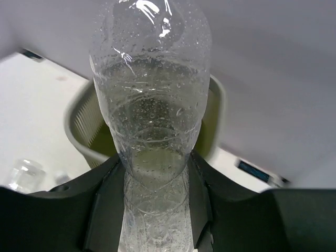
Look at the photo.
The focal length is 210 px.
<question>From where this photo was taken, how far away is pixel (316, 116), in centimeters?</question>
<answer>around 44.3 cm</answer>
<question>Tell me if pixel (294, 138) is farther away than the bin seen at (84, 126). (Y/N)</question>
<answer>Y</answer>
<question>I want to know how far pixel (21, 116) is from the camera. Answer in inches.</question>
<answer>around 26.4 in</answer>
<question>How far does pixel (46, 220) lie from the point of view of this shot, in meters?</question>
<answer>around 0.049 m</answer>
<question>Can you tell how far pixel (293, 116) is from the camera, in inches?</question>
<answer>around 18.5 in</answer>
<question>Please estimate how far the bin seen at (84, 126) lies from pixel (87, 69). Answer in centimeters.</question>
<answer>around 47.9 cm</answer>
